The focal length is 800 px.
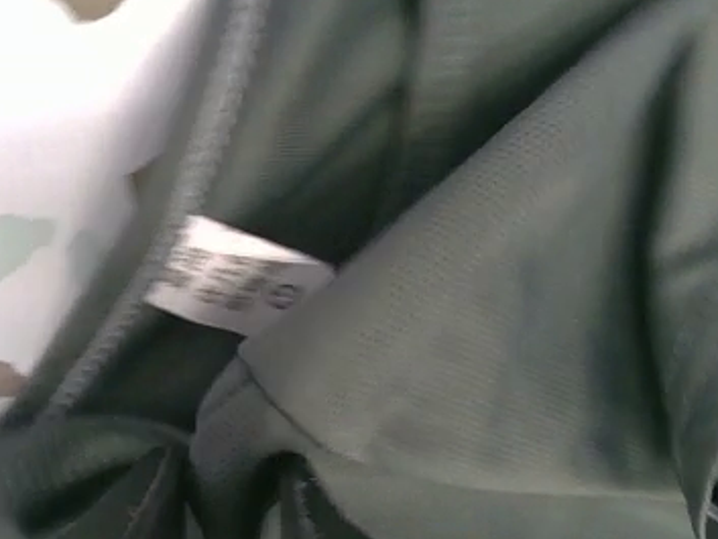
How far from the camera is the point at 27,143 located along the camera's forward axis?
132mm

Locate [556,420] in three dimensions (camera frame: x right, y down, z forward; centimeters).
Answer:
(4.4, 3.4, 18.3)

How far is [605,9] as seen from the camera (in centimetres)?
16.1

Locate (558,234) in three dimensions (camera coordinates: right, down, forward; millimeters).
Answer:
(41, -7, 171)

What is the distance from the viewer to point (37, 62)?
12.8cm

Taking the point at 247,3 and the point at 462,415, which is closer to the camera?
the point at 247,3

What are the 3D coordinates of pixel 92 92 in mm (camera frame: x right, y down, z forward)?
(-45, -30, 133)

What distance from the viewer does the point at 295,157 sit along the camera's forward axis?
149mm

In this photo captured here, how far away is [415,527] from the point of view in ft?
0.609

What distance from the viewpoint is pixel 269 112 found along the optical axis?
14.3cm

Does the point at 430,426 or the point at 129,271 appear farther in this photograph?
the point at 430,426

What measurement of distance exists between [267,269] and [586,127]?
68mm

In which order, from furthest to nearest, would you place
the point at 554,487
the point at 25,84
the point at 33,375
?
1. the point at 554,487
2. the point at 33,375
3. the point at 25,84

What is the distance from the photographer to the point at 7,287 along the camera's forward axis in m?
0.141

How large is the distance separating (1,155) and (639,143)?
0.412 feet

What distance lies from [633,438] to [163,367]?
0.371 ft

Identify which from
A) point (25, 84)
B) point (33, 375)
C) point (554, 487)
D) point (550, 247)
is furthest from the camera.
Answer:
point (554, 487)

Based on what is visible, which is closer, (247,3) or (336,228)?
(247,3)

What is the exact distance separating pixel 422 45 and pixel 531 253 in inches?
1.89

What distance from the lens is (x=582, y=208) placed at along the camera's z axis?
0.564 ft

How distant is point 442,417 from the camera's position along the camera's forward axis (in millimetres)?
169

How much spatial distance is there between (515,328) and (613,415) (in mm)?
39
